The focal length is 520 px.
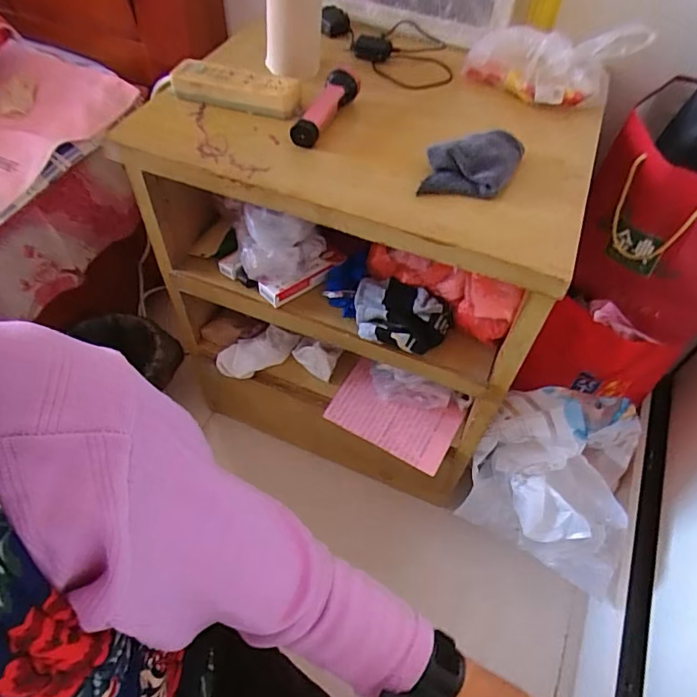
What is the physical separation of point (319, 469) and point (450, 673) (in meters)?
0.708

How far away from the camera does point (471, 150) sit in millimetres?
571

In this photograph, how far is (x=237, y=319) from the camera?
0.927 meters

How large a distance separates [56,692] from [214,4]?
1.007 m

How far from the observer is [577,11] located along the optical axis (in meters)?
0.908

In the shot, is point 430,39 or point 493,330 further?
point 430,39

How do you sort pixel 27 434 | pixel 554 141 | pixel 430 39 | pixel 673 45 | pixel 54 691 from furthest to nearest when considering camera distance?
pixel 673 45
pixel 430 39
pixel 554 141
pixel 54 691
pixel 27 434

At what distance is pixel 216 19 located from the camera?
0.896 m

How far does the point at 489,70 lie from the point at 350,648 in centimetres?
71.8

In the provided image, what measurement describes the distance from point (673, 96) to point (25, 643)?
0.894 meters

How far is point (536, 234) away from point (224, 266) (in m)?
0.454

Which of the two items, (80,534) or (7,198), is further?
(7,198)

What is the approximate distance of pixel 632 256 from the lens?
72.6 cm

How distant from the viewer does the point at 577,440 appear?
2.598 feet

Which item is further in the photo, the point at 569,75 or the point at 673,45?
the point at 673,45

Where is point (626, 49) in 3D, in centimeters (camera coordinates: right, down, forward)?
(35.2, -37.9, 65.7)

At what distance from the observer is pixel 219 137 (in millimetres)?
614

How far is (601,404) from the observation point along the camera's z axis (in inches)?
31.52

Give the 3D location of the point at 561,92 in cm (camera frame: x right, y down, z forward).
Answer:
(27.3, -32.9, 66.6)

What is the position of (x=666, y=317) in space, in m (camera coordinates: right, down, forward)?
(0.463, -0.044, 0.756)

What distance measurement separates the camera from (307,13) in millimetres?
683

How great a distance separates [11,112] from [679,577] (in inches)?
55.00

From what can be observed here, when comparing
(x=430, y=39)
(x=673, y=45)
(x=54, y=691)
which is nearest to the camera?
(x=54, y=691)
